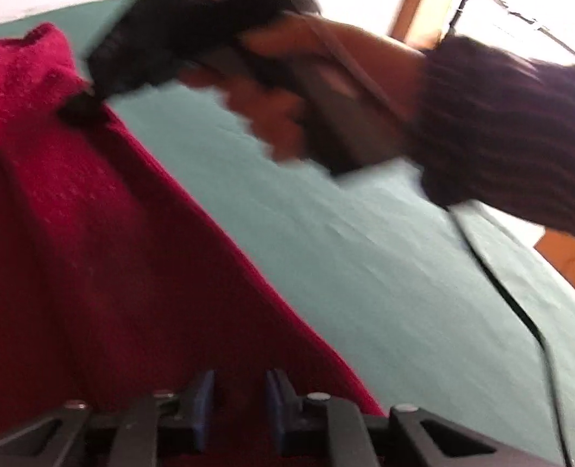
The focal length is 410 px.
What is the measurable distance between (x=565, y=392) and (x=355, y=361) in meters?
0.184

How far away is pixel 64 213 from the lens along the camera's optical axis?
18.7 cm

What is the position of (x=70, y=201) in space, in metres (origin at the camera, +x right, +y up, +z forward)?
(-0.115, 0.020, 0.194)

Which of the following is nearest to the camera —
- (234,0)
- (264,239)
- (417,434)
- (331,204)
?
(417,434)

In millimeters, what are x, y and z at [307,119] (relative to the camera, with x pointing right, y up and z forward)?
(11, 60, 206)

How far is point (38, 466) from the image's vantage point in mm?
53

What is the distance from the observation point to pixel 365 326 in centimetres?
21.8

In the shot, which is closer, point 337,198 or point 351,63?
point 351,63

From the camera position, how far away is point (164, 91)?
33.5 cm

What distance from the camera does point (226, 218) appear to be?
243mm

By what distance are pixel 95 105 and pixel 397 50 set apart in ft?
0.595

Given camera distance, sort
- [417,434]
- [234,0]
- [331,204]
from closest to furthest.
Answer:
[417,434] → [234,0] → [331,204]

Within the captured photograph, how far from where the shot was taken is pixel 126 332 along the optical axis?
0.521 feet

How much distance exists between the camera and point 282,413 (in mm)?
97

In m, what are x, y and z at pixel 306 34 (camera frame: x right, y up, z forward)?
(0.012, 0.103, 0.192)

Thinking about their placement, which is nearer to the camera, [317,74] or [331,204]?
[317,74]

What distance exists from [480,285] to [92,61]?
299 mm

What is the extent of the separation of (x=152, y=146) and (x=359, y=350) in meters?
0.195

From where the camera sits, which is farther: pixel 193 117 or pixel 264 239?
pixel 193 117

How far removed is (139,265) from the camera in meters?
0.183

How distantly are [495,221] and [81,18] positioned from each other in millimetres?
552

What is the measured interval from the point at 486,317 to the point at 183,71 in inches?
10.04

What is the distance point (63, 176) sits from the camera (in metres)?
0.203
